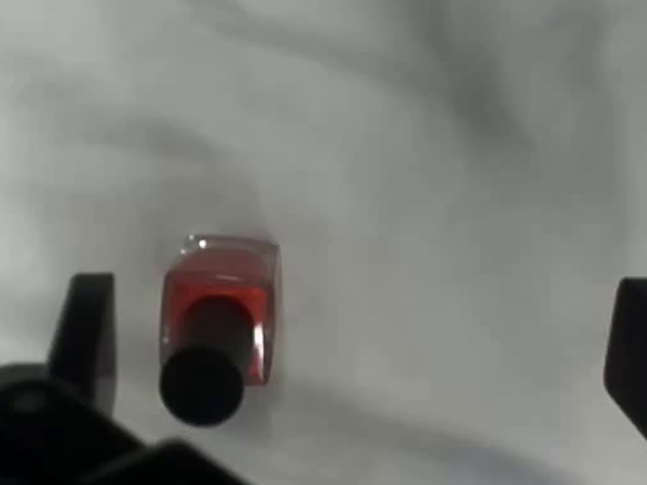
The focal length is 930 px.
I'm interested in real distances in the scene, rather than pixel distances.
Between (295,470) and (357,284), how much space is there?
0.187 feet

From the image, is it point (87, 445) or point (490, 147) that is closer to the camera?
point (87, 445)

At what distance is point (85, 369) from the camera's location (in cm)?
12.4

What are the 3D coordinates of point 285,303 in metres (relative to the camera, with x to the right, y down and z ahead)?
(-0.011, 0.017, 0.262)

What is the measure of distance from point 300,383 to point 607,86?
0.114m

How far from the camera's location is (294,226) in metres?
0.257

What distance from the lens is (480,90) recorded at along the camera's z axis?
0.821 ft

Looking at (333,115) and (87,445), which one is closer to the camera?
(87,445)

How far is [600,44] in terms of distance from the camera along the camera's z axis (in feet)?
0.816

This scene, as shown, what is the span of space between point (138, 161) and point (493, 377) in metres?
0.114

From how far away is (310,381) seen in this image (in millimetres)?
266

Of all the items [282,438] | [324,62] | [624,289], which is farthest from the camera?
[282,438]

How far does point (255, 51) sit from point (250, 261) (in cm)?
5.6

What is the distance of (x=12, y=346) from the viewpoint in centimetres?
26.1

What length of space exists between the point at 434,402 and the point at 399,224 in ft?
0.168

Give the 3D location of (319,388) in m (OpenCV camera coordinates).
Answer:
(-0.002, 0.041, 0.267)

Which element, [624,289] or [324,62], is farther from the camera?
[324,62]

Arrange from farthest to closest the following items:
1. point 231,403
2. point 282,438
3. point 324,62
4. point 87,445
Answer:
point 282,438 → point 324,62 → point 231,403 → point 87,445

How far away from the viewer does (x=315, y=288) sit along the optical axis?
0.261 metres

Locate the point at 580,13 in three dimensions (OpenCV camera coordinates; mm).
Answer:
(65, -59, 247)

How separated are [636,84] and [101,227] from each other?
146 millimetres

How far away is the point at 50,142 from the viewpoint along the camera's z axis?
24.9 cm

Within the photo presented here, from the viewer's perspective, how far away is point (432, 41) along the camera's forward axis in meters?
0.247
